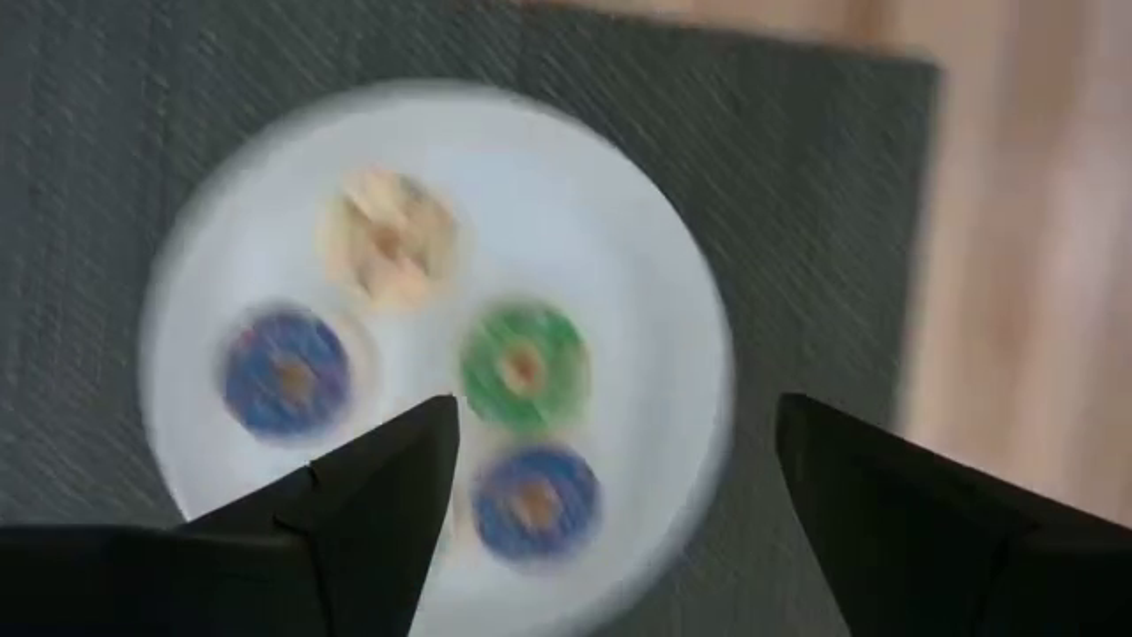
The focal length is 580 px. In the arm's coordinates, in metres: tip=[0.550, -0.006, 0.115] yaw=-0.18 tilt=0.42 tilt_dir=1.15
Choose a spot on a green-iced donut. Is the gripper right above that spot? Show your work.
Green-iced donut: at (524, 363)
Going straight down, the gripper lands at: (574, 395)
Offset right in the picture ≈ -0.017 m
Offset up in the picture ≈ 0.011 m
Picture right, in the arm's axes = (cos(yaw), sin(yaw)) = (cos(-0.18), sin(-0.18)) = (0.984, -0.179)
Picture up, in the arm's axes = (-sin(yaw), cos(yaw)) = (0.179, 0.984)
Move = offset right × picture right + offset up × picture up = -0.017 × (0.984, -0.179) + 0.011 × (0.179, 0.984) = (-0.015, 0.014) m
Target = tip + move = (0.550, -0.006) + (-0.015, 0.014) = (0.535, 0.008) m
Distance to move = √((-0.015)² + 0.014²) = 0.021 m
Lined up (within 0.02 m)? 0.021 ≥ 0.02, so no
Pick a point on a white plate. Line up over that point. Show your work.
White plate: at (575, 237)
Going straight down, the gripper lands at: (574, 395)
Offset right in the picture ≈ 0.002 m
Offset up in the picture ≈ 0.057 m
Picture right, in the arm's axes = (cos(yaw), sin(yaw)) = (cos(-0.18), sin(-0.18)) = (0.984, -0.179)
Picture up, in the arm's axes = (-sin(yaw), cos(yaw)) = (0.179, 0.984)
Move = offset right × picture right + offset up × picture up = 0.002 × (0.984, -0.179) + 0.057 × (0.179, 0.984) = (0.012, 0.056) m
Target = tip + move = (0.550, -0.006) + (0.012, 0.056) = (0.562, 0.050) m
Distance to move = √(0.012² + 0.056²) = 0.057 m
Lined up already (within 0.02 m)? 0.057 ≥ 0.02, so no
